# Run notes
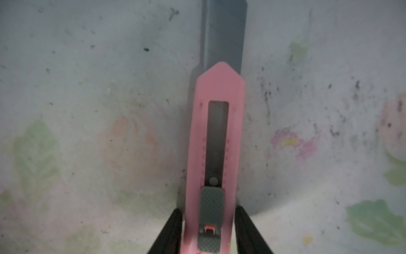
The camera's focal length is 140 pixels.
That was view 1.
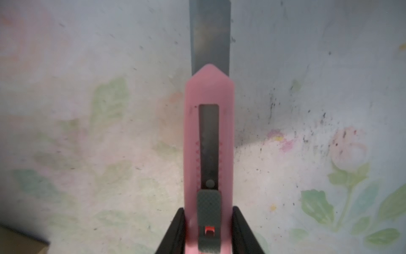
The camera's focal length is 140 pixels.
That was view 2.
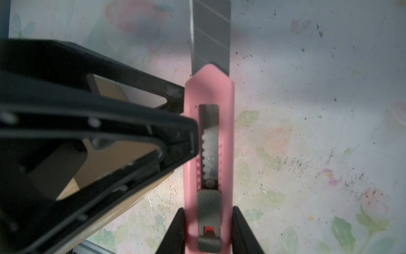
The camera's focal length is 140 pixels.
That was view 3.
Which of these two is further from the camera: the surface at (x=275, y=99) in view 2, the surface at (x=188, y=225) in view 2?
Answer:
the surface at (x=275, y=99) in view 2
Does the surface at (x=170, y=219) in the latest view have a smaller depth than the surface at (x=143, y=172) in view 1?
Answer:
nope
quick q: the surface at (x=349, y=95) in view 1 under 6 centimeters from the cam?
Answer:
nope
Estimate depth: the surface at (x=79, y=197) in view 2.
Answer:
14.9 centimeters
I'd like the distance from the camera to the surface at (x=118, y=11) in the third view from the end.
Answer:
7.0 centimeters
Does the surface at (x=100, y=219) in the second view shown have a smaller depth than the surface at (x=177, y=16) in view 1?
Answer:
nope
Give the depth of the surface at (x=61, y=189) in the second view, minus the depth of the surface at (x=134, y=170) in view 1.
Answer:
5.6 centimeters
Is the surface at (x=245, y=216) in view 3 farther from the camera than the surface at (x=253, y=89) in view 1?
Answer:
yep
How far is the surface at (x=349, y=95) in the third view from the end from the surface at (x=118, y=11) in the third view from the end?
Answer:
12.7 centimeters
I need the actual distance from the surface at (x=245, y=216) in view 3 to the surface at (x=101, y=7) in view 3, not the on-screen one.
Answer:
54.3 centimeters
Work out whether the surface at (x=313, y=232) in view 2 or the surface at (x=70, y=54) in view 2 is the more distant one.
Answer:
the surface at (x=313, y=232) in view 2
